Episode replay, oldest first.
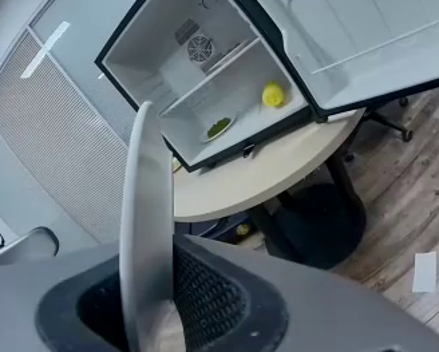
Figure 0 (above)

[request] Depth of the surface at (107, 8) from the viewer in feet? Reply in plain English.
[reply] 3.5 feet.
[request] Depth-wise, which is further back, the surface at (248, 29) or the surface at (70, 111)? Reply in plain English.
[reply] The surface at (70, 111) is the more distant one.
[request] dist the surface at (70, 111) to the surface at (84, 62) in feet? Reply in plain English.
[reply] Estimated: 1.5 feet.
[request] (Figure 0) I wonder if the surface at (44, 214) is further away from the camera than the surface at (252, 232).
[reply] yep
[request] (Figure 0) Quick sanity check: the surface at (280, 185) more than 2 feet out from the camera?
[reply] nope
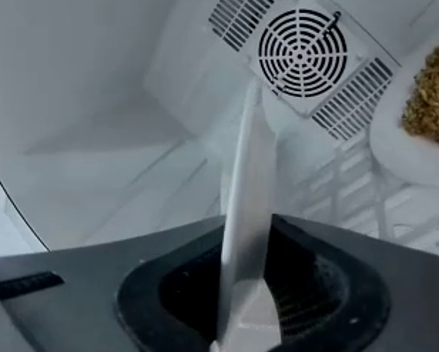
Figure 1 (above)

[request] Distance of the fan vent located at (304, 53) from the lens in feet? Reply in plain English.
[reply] The fan vent located at (304, 53) sits about 0.5 feet away.
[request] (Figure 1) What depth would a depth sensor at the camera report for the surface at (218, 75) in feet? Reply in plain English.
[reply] Estimated at 0.7 feet.
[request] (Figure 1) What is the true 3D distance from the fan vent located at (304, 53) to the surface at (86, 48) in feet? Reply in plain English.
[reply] roughly 0.6 feet
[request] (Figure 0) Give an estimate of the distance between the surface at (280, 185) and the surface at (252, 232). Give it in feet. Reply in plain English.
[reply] Straight line: 3.4 feet.
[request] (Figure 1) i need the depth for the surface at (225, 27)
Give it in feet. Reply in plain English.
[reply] Close to 0.6 feet.
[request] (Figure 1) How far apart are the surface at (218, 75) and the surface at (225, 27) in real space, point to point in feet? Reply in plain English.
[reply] Around 0.2 feet.
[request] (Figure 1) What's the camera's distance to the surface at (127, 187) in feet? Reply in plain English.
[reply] 0.7 feet.
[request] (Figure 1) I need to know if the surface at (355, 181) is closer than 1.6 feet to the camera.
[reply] yep
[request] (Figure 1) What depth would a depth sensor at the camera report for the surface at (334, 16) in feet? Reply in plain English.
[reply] Roughly 0.4 feet from the viewpoint.
